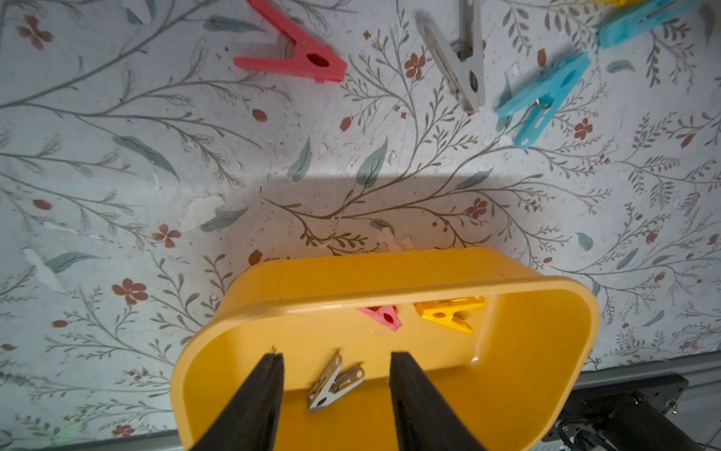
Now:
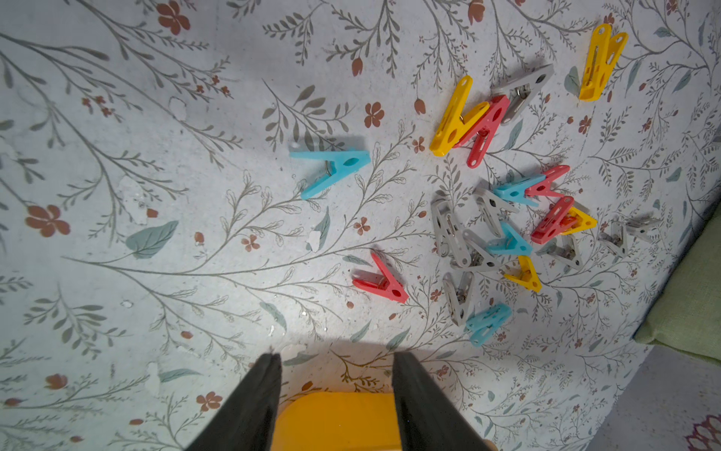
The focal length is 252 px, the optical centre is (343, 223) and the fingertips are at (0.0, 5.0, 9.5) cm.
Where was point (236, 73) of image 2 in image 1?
out of view
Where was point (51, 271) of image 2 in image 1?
out of view
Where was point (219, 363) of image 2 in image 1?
[112, 239]
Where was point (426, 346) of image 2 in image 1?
[430, 170]
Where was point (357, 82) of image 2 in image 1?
out of view
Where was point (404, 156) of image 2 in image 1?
out of view
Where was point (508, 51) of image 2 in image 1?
out of view
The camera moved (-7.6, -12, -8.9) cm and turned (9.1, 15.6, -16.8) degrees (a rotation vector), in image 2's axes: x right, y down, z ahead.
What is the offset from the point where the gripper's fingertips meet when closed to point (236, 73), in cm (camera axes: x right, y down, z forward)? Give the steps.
Match in image 1: out of view, so can't triangulate
Depth by eye ≈ 15.0 cm
Right of the camera ≈ -6.3 cm
Down from the camera ≈ -8.4 cm
From the fingertips = (right, down, depth) - fingertips = (-6.3, -8.4, 15.0) - (0.0, 5.0, 9.5) = (-6.3, -13.4, 5.5) cm
If I closed now, would that point be between the fingertips? no
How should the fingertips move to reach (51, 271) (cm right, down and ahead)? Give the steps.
Match in image 1: out of view, so can't triangulate
Depth by eye ≈ 14.3 cm
Right of the camera = (x - centre x) * depth / focal length = (51 - 343) * 14.3 / 252 = -16.6 cm
Down from the camera = (y - centre y) * depth / focal length = (271 - 223) * 14.3 / 252 = 2.7 cm
From the fingertips = (right, down, depth) - fingertips = (-16.6, 2.7, 14.3) - (0.0, 5.0, 9.5) = (-16.6, -2.3, 4.8) cm
If I closed now, would that point be between the fingertips? no
